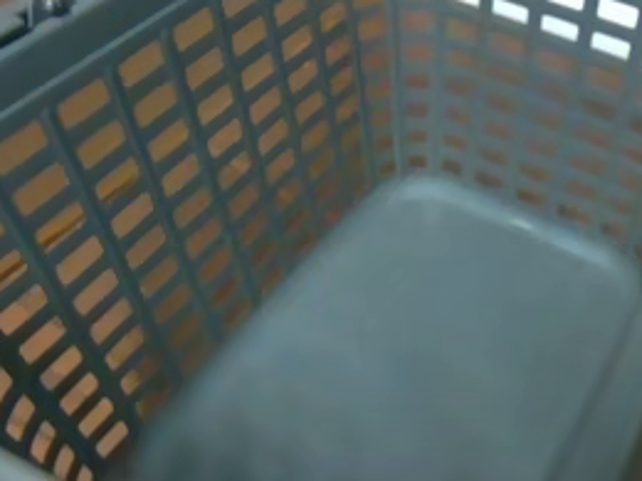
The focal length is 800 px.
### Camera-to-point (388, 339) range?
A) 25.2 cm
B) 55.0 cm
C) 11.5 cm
B

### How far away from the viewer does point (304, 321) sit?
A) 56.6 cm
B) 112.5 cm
A

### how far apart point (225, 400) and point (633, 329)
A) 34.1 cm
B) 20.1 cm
A

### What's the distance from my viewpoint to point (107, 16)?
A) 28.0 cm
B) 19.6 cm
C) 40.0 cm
C

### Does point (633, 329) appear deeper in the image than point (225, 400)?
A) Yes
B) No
B

